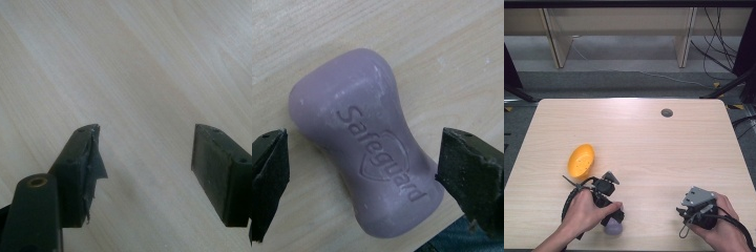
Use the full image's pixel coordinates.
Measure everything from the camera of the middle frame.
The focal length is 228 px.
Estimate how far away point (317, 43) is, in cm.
12.0
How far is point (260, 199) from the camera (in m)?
0.070
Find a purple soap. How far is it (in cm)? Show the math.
Pixel: (367, 144)
Endpoints: (323, 65), (422, 221)
Apparent size = sqrt((422 - 323)^2 + (221 - 65)^2) = 185 px
Physical size ≈ 8.9 cm
Distance from the camera = focal length * physical size / apparent size = 228 * 8.9 / 185 = 11.0 cm
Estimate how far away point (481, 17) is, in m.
0.145
